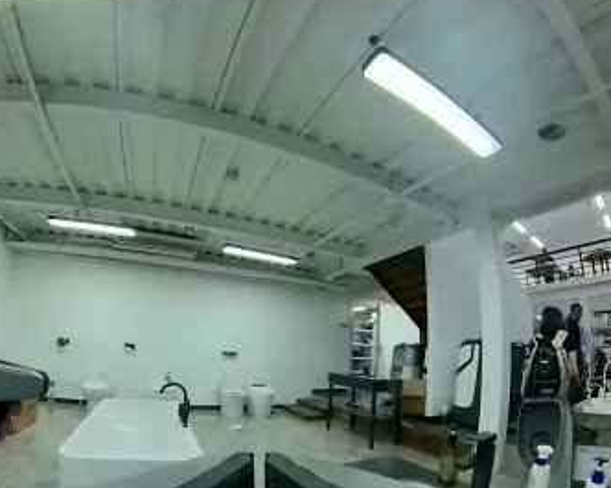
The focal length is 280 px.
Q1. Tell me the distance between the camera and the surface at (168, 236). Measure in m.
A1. 3.91 metres

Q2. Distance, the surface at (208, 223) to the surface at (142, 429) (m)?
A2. 2.65 metres

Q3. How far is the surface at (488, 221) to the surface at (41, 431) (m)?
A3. 5.41 metres

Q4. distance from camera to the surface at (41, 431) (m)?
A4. 1.75 metres

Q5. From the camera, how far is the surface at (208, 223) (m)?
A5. 3.51 metres

